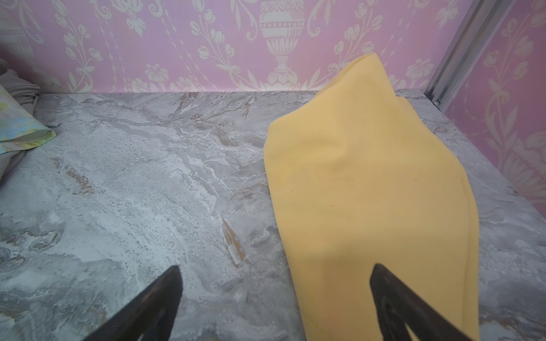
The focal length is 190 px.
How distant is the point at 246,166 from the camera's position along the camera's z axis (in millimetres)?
259

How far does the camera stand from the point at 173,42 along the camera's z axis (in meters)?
0.376

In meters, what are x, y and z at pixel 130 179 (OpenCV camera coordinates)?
(-0.189, 0.016, 0.251)

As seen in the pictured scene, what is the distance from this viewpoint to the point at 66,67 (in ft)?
1.393

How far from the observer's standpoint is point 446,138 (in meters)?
0.281

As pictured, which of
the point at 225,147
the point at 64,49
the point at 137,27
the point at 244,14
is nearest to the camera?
the point at 225,147

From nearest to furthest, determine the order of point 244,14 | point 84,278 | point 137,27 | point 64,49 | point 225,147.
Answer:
point 84,278 < point 225,147 < point 244,14 < point 137,27 < point 64,49

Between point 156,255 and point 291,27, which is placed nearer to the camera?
point 156,255

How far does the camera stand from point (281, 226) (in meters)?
0.196

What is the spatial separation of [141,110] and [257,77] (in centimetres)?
23.7

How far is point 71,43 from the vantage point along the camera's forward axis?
0.391 meters

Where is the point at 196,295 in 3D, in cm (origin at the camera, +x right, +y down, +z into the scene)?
(-6.6, 10.3, 16.2)

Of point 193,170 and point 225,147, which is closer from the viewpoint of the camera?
point 193,170

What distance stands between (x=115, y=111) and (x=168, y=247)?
31.8 cm

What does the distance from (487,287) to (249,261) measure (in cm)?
20.0

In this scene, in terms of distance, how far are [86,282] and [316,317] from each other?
20.2cm

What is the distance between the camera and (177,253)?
18.6cm

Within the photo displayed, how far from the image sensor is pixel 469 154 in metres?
0.258

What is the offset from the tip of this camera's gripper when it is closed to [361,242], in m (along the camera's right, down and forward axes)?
(0.082, 0.016, 0.083)

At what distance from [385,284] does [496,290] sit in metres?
0.160

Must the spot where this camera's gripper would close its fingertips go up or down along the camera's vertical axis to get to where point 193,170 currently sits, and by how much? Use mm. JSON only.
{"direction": "up", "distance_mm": 45}

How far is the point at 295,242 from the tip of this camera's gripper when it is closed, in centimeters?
9.4

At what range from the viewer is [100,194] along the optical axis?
23.7 centimetres

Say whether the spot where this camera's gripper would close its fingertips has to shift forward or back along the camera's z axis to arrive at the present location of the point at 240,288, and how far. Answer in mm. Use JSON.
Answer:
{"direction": "forward", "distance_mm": 69}

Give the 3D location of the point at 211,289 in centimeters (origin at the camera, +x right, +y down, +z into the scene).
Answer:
(-5.4, 9.9, 16.5)

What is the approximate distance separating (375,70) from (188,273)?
276 mm

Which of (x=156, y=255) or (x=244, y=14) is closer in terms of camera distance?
(x=156, y=255)
